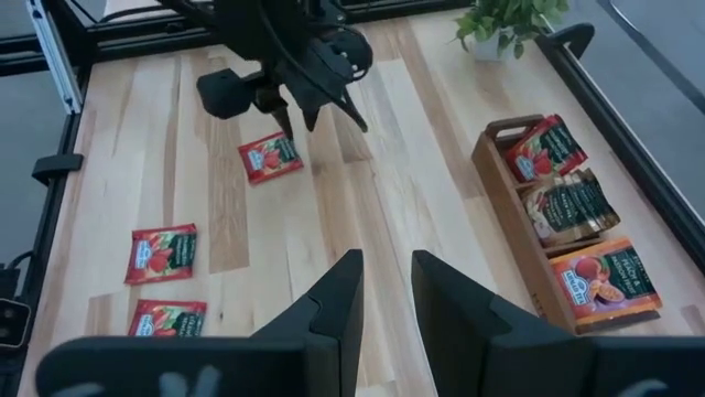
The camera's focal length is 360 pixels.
Between pixel (93, 381) and pixel (97, 307), how much farther out is the latter (cm)? Digits only.
Answer: 34.5
Given 60 centimeters, is pixel (275, 195) nearer the camera than that? Write 1 for yes and 0 for no.
Answer: 1
Distance of pixel (57, 332) relative to pixel (275, 195) (cm)? Digits only.
Answer: 26.7
Next, the distance between pixel (93, 381) and pixel (41, 108). Report lengths in cm. Digits only.
Answer: 68.1
